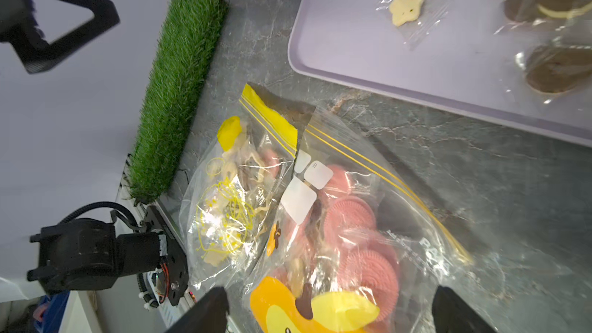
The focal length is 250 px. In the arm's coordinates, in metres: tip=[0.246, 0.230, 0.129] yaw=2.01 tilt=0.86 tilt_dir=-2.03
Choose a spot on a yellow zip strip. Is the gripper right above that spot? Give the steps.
Yellow zip strip: pixel (456, 244)
Going straight down, the gripper lands at: (413, 259)
Error right in the image ≈ 0.028 m
Error up in the image ≈ 0.011 m
Image right, in the arm's axes = (cos(yaw), sin(yaw)) = (cos(2.01), sin(2.01)) = (-0.425, 0.905)
Image up, in the arm's axes = (-sin(yaw), cos(yaw)) = (-0.905, -0.425)
Move = error right · image right + error up · image up = 0.028 · (-0.425, 0.905) + 0.011 · (-0.905, -0.425) = (-0.022, 0.021) m
New position = tip + move = (0.246, 0.230) + (-0.022, 0.021) = (0.224, 0.251) m
Distance to move = √((-0.022)² + 0.021²) = 0.030 m
Lined up (within 0.02 m)? 0.030 ≥ 0.02, so no
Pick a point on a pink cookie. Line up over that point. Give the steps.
Pink cookie: pixel (349, 212)
Going straight down, the gripper lands at: (413, 259)
Error right in the image ≈ -0.045 m
Error up in the image ≈ 0.031 m
Image right, in the arm's axes = (cos(yaw), sin(yaw)) = (cos(2.01), sin(2.01)) = (-0.425, 0.905)
Image up, in the arm's axes = (-sin(yaw), cos(yaw)) = (-0.905, -0.425)
Move = error right · image right + error up · image up = -0.045 · (-0.425, 0.905) + 0.031 · (-0.905, -0.425) = (-0.009, -0.054) m
New position = tip + move = (0.246, 0.230) + (-0.009, -0.054) = (0.237, 0.176) m
Distance to move = √((-0.009)² + (-0.054)²) = 0.055 m
Lined up already (within 0.02 m)? 0.055 ≥ 0.02, so no
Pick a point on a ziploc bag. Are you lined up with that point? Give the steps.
Ziploc bag: pixel (339, 284)
Going straight down, the gripper lands at: (413, 259)
Error right in the image ≈ -0.044 m
Error up in the image ≈ -0.017 m
Image right, in the arm's axes = (cos(yaw), sin(yaw)) = (cos(2.01), sin(2.01)) = (-0.425, 0.905)
Image up, in the arm's axes = (-sin(yaw), cos(yaw)) = (-0.905, -0.425)
Move = error right · image right + error up · image up = -0.044 · (-0.425, 0.905) + (-0.017) · (-0.905, -0.425) = (0.034, -0.033) m
New position = tip + move = (0.246, 0.230) + (0.034, -0.033) = (0.280, 0.197) m
Distance to move = √(0.034² + (-0.033)²) = 0.047 m
Lined up (within 0.02 m)? 0.047 ≥ 0.02, so no
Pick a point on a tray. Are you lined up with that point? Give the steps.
Tray: pixel (346, 47)
Going straight down, the gripper lands at: (413, 259)
Error right in the image ≈ -0.058 m
Error up in the image ≈ 0.182 m
Image right, in the arm's axes = (cos(yaw), sin(yaw)) = (cos(2.01), sin(2.01)) = (-0.425, 0.905)
Image up, in the arm's axes = (-sin(yaw), cos(yaw)) = (-0.905, -0.425)
Move = error right · image right + error up · image up = -0.058 · (-0.425, 0.905) + 0.182 · (-0.905, -0.425) = (-0.140, -0.130) m
New position = tip + move = (0.246, 0.230) + (-0.140, -0.130) = (0.106, 0.100) m
Distance to move = √((-0.140)² + (-0.130)²) = 0.191 m
Lined up (within 0.02 m)? 0.191 ≥ 0.02, so no
